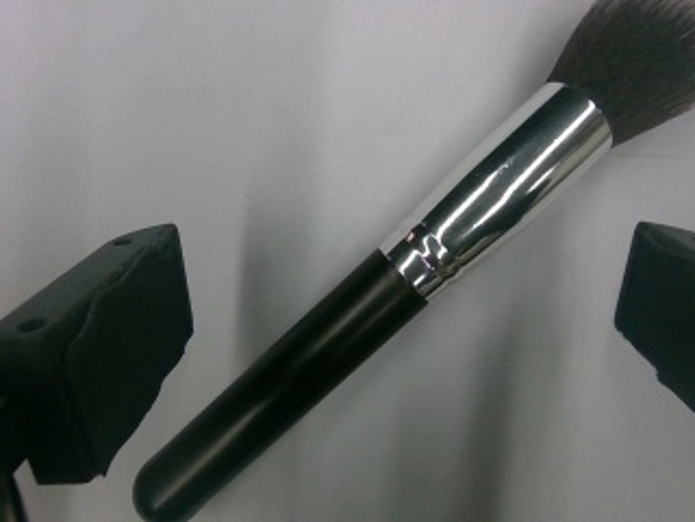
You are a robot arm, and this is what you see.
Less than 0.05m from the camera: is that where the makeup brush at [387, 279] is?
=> no
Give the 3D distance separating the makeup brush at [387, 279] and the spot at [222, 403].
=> 0.045m
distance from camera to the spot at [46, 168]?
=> 0.116m
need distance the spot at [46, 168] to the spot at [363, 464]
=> 0.106m
